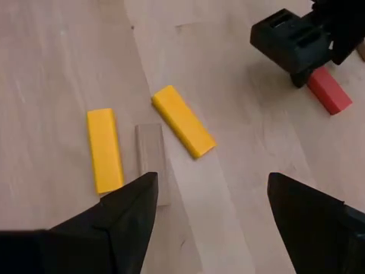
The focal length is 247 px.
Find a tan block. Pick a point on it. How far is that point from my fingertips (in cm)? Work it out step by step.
Where the fingertips would meet: pixel (216, 181), depth ≈ 10.9 cm
Tan block: pixel (150, 155), depth ≈ 22.8 cm
Ahead = object depth - fingertip depth = 22.8 - 10.9 = 11.9 cm
Right of the fingertips ≈ -4.9 cm
Down from the fingertips ≈ -0.3 cm
Total distance = sqrt(ahead^2 + right^2 + down^2) = sqrt(11.9^2 + (-4.9)^2 + (-0.3)^2) = 12.9 cm
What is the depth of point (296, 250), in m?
0.083
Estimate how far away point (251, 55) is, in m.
0.280
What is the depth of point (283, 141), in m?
0.261
